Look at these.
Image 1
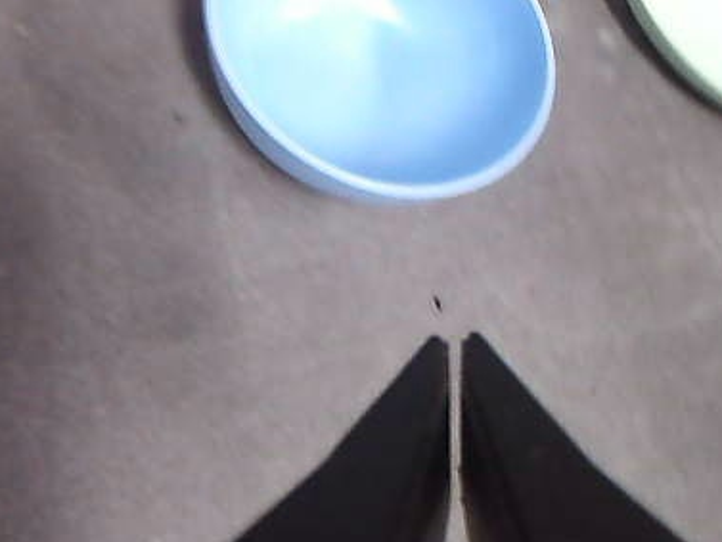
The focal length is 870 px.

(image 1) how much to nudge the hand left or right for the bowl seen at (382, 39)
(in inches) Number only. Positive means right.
-1.3
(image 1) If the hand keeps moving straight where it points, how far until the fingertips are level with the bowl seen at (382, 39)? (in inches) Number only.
10.7
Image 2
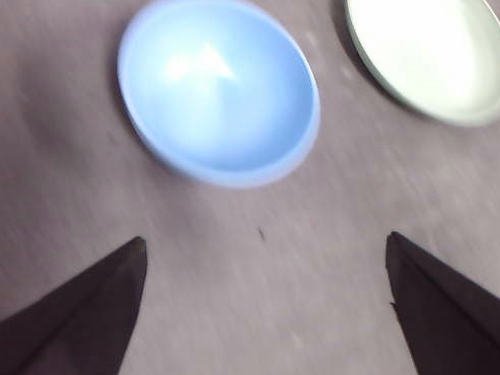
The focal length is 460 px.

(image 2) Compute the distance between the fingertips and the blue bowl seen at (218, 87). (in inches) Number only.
10.0
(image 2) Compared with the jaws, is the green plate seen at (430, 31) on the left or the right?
right
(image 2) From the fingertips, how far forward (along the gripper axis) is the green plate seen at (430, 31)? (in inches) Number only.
15.9
